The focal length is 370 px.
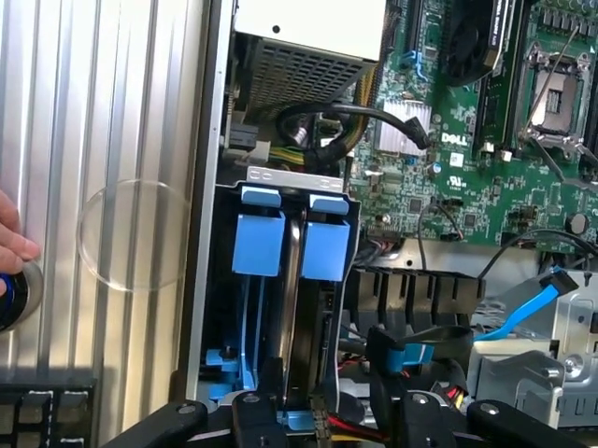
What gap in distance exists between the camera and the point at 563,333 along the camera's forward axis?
0.278 m

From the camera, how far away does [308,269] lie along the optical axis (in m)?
0.170

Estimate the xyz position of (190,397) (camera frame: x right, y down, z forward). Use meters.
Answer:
(-0.044, 0.069, 0.149)

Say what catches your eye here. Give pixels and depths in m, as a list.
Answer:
- motherboard (467,140): 0.338 m
- disk (327,250): 0.172 m

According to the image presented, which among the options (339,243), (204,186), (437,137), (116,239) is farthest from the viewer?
(437,137)

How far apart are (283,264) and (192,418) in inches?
3.54

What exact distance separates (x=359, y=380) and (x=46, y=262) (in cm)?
25.7

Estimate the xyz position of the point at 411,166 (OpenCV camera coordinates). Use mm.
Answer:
(101, -55, 327)

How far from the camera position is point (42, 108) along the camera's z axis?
0.282 metres

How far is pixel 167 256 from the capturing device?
1.019 feet

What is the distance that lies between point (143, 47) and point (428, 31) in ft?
0.795

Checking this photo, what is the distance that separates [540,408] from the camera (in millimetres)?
211

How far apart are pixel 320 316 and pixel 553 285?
16.5 centimetres

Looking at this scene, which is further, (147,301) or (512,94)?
(512,94)

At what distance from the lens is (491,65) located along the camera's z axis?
26.1 centimetres

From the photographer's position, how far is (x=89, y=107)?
28.9cm

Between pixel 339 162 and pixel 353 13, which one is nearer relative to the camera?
pixel 353 13

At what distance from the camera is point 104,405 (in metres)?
0.308
